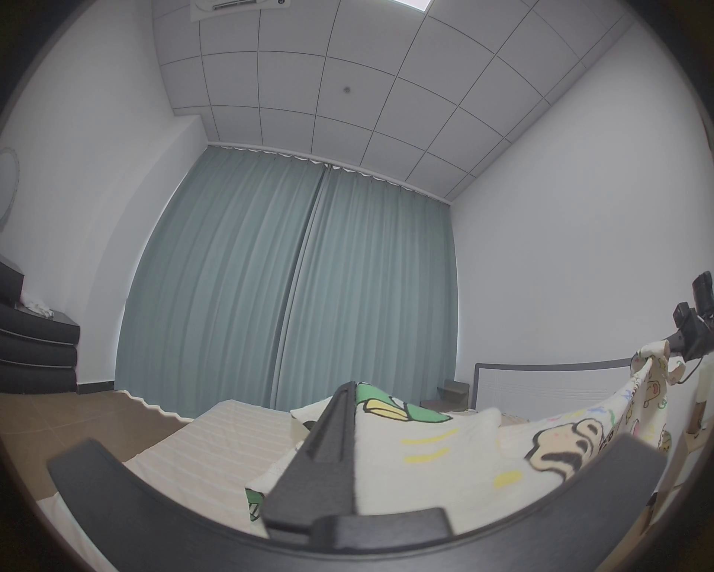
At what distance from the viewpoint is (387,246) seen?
77.58 inches

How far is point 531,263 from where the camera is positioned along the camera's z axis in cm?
116.4

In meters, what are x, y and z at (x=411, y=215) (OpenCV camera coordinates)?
(0.657, -0.841, 2.189)

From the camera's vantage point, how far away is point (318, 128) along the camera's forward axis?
165.2 centimetres

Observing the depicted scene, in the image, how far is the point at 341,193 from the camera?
2003mm

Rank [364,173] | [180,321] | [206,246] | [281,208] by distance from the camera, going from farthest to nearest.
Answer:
1. [364,173]
2. [281,208]
3. [206,246]
4. [180,321]

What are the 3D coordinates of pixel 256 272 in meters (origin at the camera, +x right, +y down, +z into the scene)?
(-0.871, -0.120, 1.562)

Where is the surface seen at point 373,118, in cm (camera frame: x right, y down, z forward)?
(16.2, -161.1, 149.6)

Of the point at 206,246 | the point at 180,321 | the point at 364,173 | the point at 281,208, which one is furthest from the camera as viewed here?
the point at 364,173

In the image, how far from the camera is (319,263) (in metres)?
1.723

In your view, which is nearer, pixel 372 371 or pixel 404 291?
pixel 372 371

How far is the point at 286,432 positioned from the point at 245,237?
1593 mm

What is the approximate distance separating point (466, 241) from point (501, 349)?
1.260 m

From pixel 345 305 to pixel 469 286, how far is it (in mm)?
1319

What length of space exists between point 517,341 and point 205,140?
12.658 feet

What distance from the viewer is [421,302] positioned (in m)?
1.902

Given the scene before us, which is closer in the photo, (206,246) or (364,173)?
(206,246)

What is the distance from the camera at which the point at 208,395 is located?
1205 millimetres

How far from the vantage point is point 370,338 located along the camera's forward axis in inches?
65.66

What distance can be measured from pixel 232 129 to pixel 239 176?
65.1 cm

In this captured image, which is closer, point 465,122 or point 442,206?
point 465,122

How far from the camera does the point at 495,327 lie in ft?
4.673

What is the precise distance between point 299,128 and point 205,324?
6.976 feet
